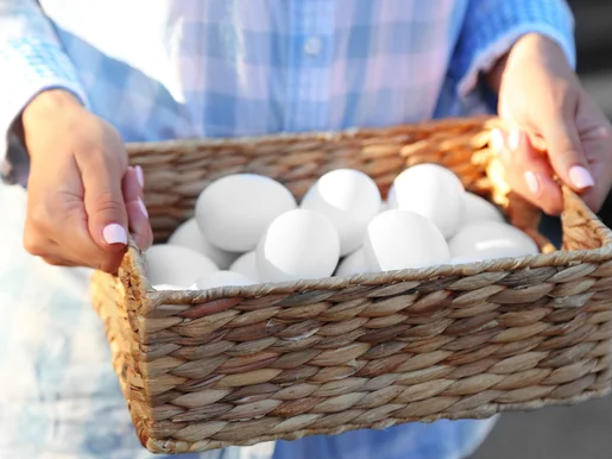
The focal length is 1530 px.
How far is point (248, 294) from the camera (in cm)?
76.2
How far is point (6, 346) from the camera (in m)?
0.934
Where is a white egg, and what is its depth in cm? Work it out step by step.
Location: (240, 209)
Opposite edges: (199, 226), (289, 190)
Apparent span = √((289 − 199)² + (226 − 190)²) = 97 px
Real span ≈ 5.9 cm
Distance = focal length × real span ÷ apparent span = 1530 × 5.9 ÷ 97 = 93.1 cm
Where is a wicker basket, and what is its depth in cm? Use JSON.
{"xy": [355, 316], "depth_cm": 78.9}
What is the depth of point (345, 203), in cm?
92.4
